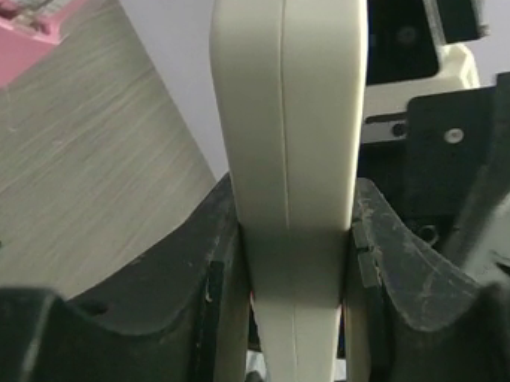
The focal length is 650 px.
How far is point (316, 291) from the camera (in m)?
0.128
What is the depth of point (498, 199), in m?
0.186
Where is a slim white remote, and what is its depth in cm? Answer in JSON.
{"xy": [290, 75], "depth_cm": 8.3}
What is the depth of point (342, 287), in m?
0.127
